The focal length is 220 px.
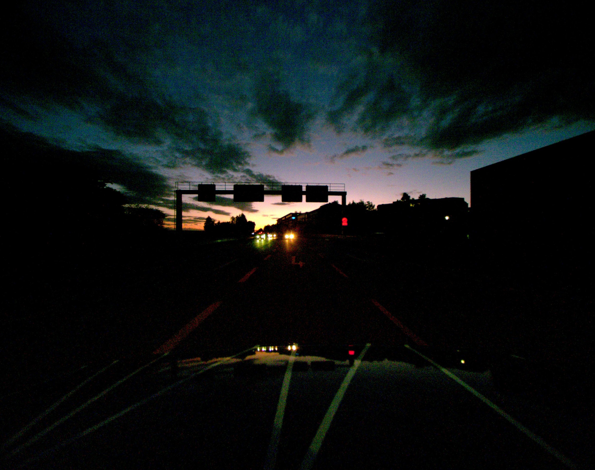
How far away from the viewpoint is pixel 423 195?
46039 mm

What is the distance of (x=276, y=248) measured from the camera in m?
23.2

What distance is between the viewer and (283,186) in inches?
1097

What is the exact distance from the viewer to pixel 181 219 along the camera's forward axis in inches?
1082

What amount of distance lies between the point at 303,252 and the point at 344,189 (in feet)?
42.8

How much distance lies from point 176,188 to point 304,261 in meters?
22.7

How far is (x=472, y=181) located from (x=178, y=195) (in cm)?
6089

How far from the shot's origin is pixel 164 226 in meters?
27.1

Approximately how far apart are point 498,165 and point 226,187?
53.8 metres

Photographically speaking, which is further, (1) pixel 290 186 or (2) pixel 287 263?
(1) pixel 290 186

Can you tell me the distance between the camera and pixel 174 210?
27.3 m

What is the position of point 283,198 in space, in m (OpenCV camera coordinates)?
(-1.84, -4.89, 28.77)

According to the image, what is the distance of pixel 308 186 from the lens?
92.9 ft

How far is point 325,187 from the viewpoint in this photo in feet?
95.4

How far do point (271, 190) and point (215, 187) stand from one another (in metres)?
7.48

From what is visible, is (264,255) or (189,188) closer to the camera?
(264,255)

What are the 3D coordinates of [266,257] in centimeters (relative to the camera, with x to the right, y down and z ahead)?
(-217, 160, 1514)

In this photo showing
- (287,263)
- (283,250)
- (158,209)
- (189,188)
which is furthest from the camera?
(189,188)

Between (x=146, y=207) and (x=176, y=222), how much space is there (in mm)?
3526

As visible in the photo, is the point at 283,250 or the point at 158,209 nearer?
the point at 283,250

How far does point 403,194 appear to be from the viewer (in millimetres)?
61551

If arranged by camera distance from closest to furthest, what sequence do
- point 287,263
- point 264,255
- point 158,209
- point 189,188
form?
point 287,263, point 264,255, point 158,209, point 189,188

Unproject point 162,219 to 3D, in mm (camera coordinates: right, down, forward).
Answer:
(-16947, -1886, 26939)
